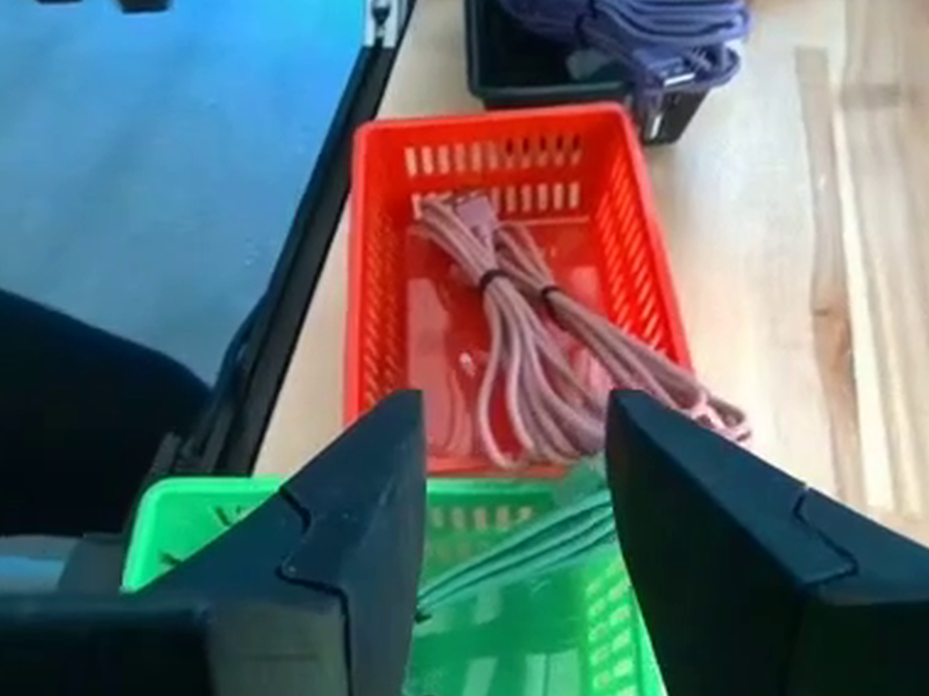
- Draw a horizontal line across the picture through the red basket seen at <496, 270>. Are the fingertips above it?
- No
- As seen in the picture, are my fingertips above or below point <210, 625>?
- Above
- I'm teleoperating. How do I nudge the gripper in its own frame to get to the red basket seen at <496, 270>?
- 0.6 cm to the right / 4.4 cm down / 18.5 cm forward
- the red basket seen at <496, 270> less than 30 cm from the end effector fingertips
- Yes
